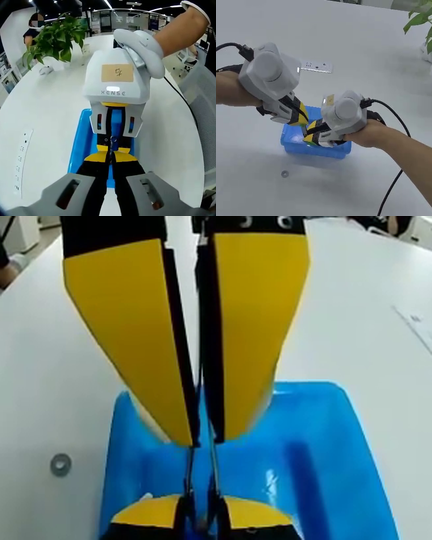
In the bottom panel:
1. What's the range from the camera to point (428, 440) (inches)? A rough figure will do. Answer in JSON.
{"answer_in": 7}
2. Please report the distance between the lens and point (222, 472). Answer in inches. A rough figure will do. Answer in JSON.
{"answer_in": 6}
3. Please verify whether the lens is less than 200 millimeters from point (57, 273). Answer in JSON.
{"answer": false}
